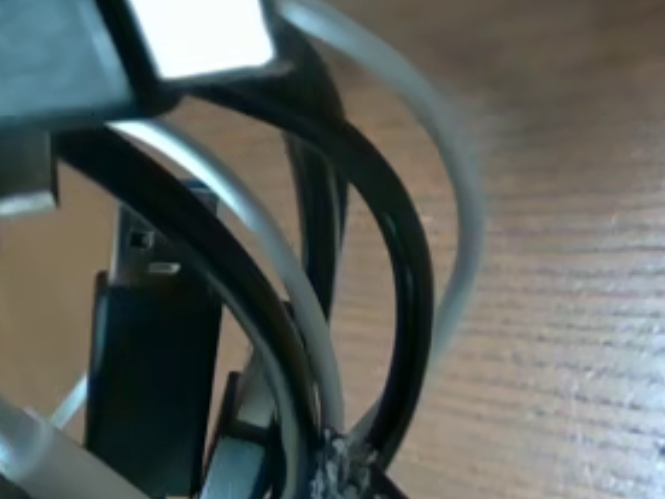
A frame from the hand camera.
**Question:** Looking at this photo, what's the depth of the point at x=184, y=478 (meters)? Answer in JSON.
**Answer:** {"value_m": 0.116}

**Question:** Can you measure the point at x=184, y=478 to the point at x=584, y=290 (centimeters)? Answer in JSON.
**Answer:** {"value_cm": 8.1}

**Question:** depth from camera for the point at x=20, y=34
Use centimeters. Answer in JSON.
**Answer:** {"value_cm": 6.1}

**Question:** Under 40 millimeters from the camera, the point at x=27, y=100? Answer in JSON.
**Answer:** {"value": false}

